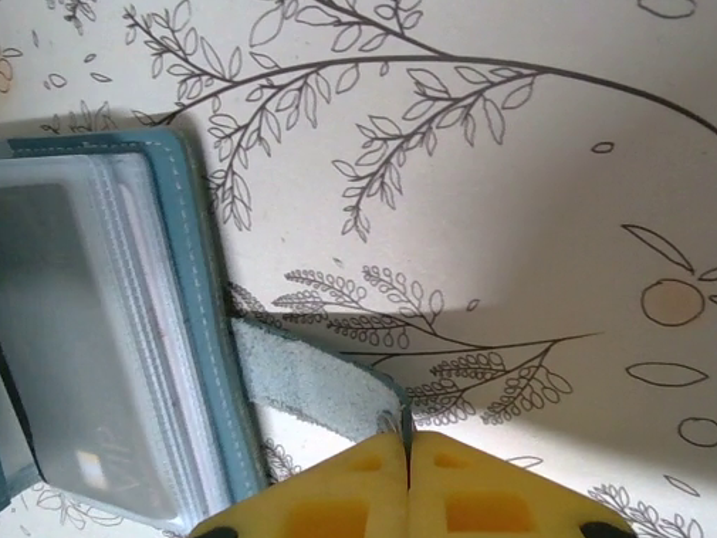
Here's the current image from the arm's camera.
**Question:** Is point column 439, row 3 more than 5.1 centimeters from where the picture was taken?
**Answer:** Yes.

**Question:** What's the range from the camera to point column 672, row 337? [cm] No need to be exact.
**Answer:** 8

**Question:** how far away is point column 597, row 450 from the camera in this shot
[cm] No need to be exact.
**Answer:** 9

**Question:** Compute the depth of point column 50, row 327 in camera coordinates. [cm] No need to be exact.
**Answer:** 13

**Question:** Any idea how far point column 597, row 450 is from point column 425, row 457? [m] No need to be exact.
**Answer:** 0.04

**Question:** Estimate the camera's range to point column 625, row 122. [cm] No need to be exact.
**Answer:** 7

